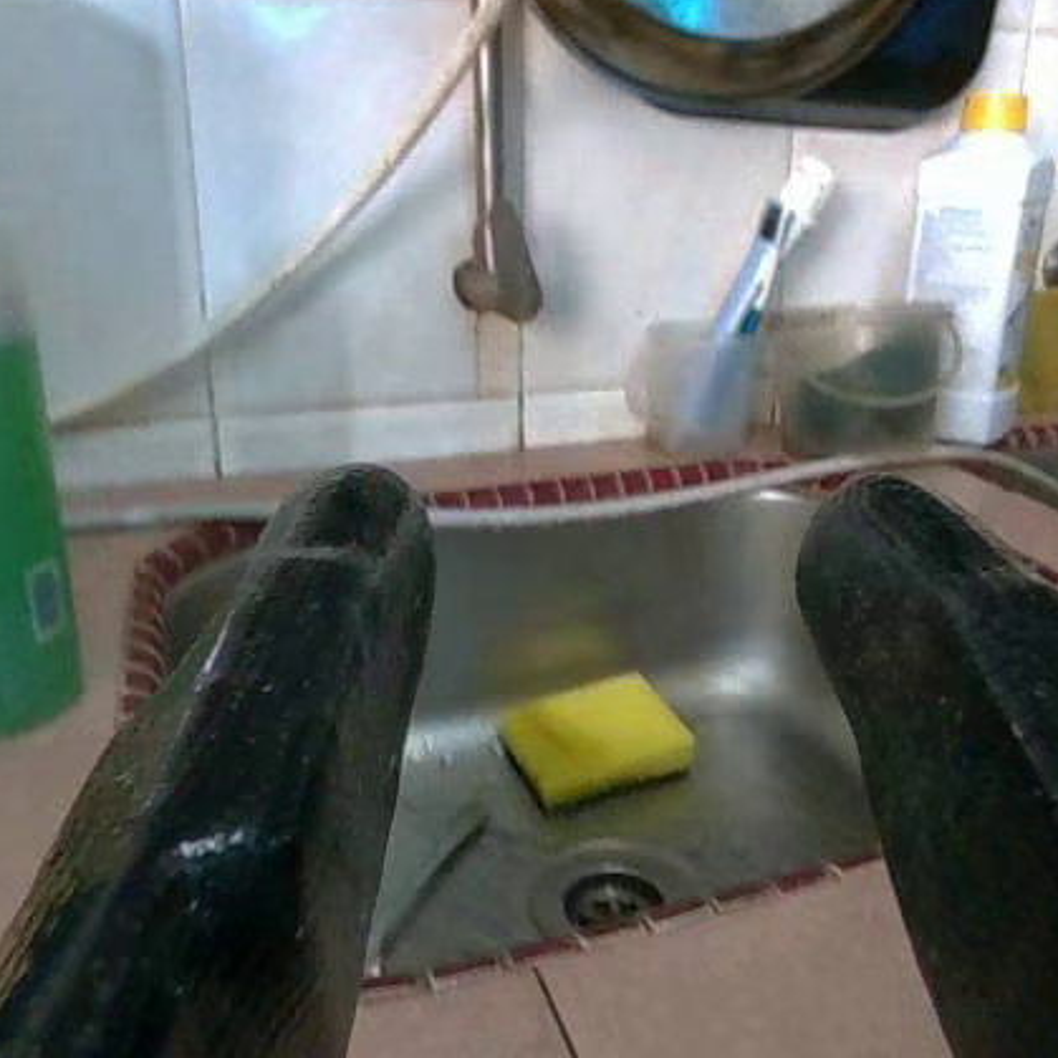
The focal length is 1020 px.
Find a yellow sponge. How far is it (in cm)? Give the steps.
Pixel: (592, 741)
Opposite edges: (517, 763), (675, 716)
Apparent span = sqrt((675 - 517)**2 + (763 - 716)**2) = 165 px
Actual span ~ 9.7 cm
Distance from the camera = focal length * actual span / apparent span = 1020 * 9.7 / 165 = 60.0 cm
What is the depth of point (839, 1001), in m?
0.245
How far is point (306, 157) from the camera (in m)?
0.575
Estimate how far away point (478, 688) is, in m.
0.601
